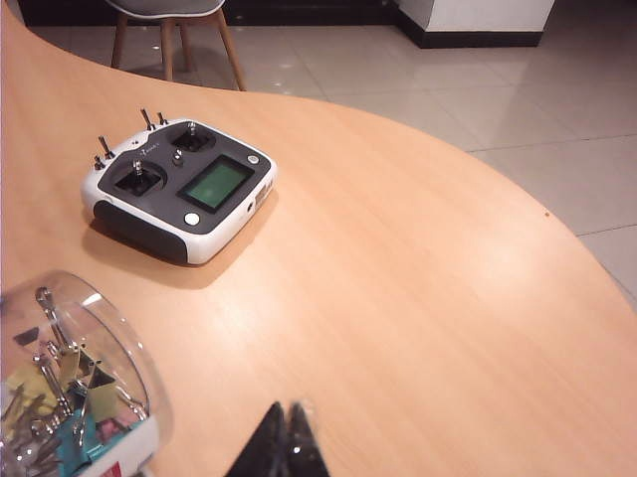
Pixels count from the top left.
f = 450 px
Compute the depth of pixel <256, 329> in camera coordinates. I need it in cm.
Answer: 40.4
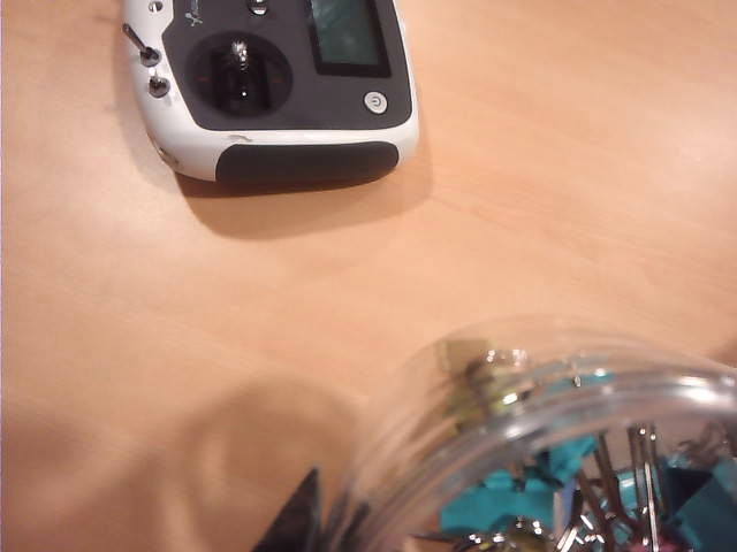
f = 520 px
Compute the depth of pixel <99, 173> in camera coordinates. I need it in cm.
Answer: 30.1
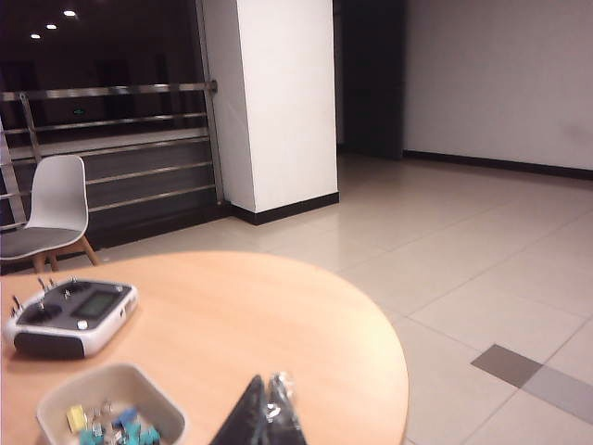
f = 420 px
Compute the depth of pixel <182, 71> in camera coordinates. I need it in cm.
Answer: 367.1
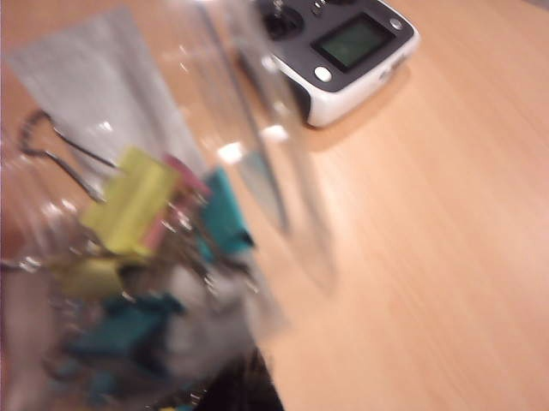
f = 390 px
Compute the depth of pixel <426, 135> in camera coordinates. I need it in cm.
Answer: 36.7
